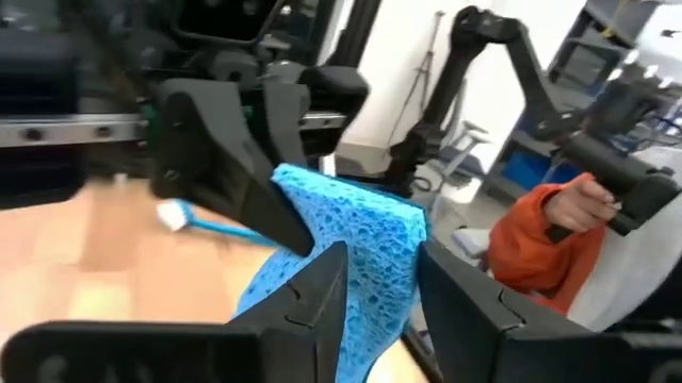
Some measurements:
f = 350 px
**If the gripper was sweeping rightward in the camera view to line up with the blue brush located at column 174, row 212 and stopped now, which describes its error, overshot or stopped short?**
Overshot.

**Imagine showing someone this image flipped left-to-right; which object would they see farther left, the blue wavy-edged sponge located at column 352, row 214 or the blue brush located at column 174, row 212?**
The blue wavy-edged sponge.

